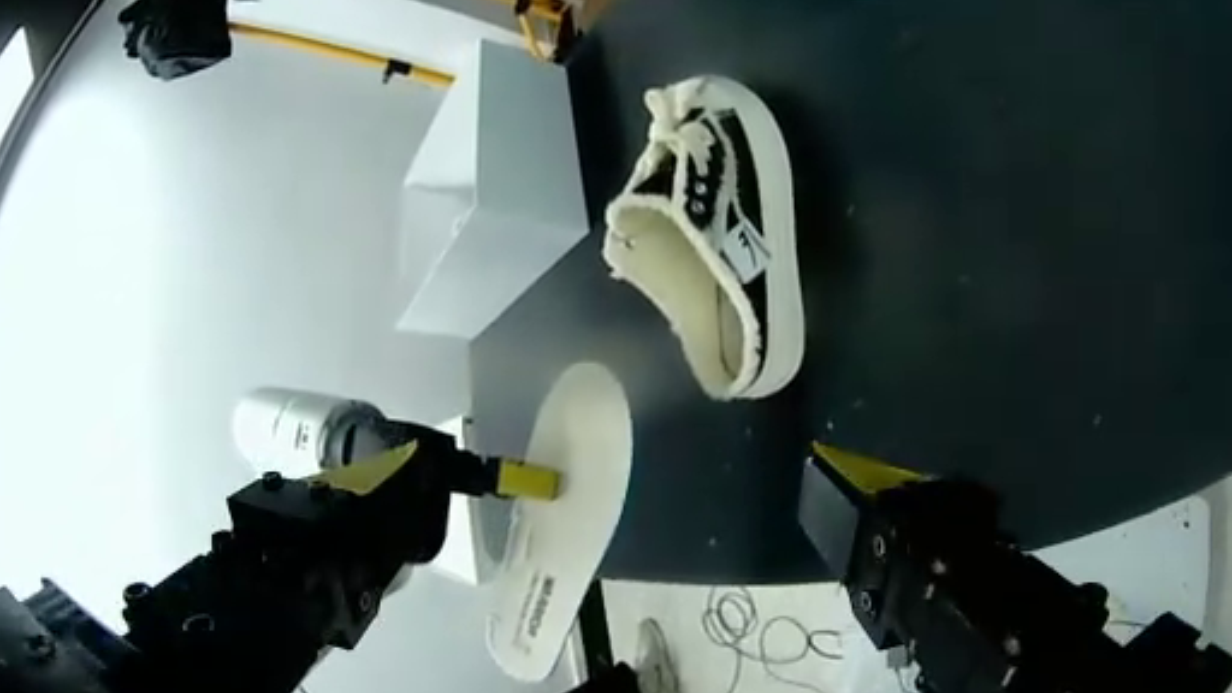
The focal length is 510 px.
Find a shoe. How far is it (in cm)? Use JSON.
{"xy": [655, 670], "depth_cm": 132.0}
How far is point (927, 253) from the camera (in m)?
0.267
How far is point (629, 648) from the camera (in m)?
1.478
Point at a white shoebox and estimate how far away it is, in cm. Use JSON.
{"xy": [496, 210], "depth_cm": 51.7}
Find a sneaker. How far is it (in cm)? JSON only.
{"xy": [699, 224], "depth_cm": 30.9}
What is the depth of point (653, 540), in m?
0.422
